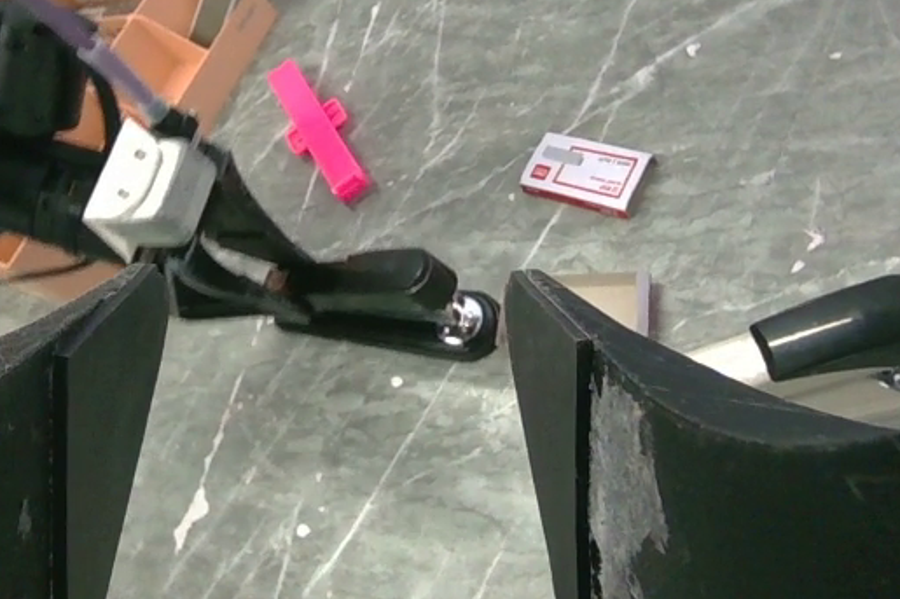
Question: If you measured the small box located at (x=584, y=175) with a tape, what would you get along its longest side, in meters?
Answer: I'd put the small box located at (x=584, y=175) at 0.066 m.

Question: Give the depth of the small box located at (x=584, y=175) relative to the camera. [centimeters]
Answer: Roughly 43.3 cm.

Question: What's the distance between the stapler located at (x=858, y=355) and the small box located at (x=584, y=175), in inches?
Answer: 7.1 in or so.

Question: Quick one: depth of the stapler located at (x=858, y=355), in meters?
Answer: I'd say 0.278 m.

